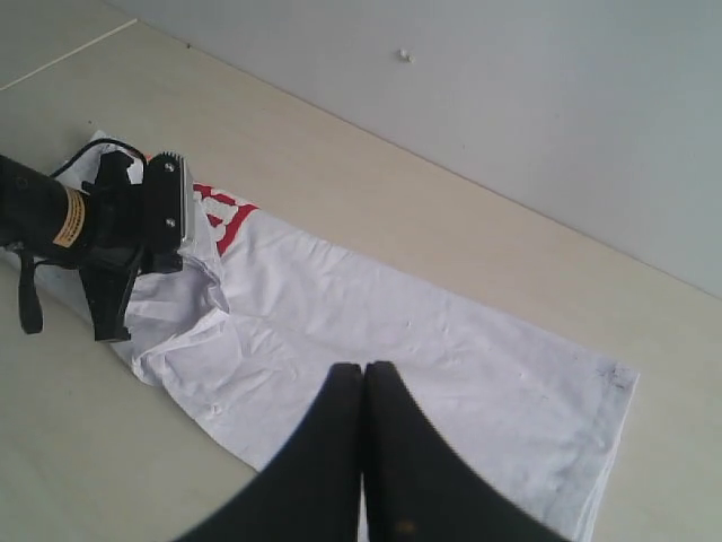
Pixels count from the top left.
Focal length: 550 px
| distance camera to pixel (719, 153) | 18 in |
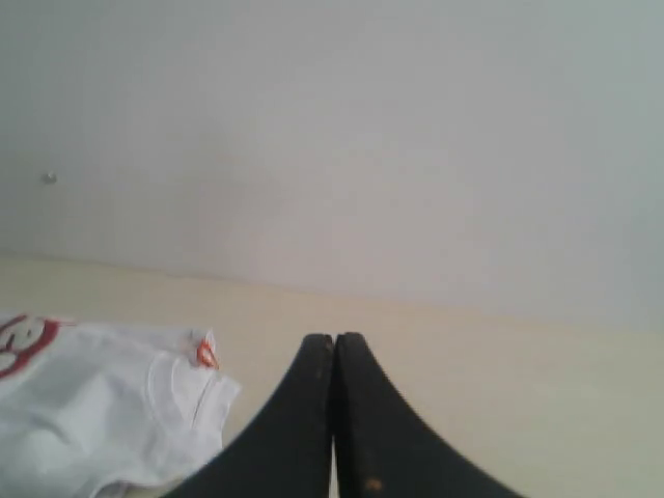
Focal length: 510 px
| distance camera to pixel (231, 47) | 25 in |
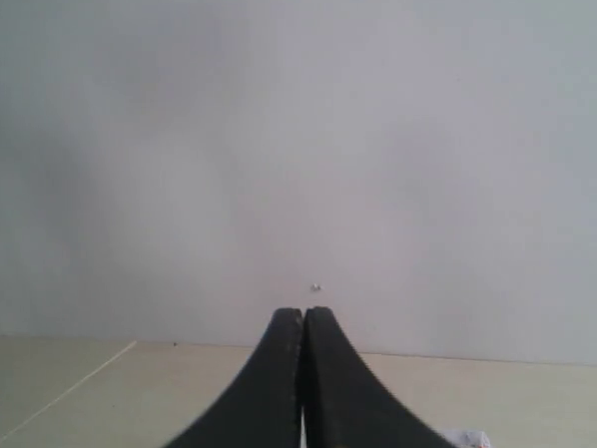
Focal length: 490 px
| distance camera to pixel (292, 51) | 27 in |
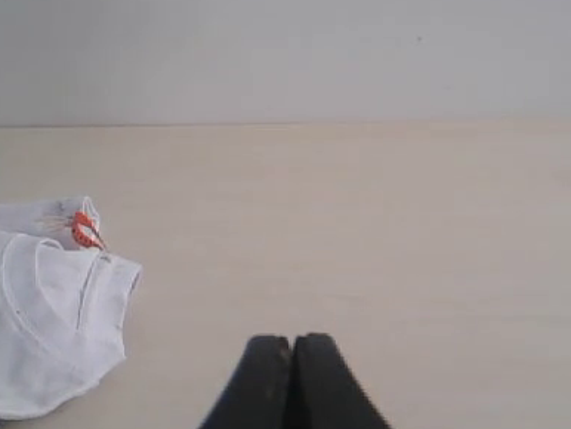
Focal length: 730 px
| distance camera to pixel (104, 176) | 24 in |
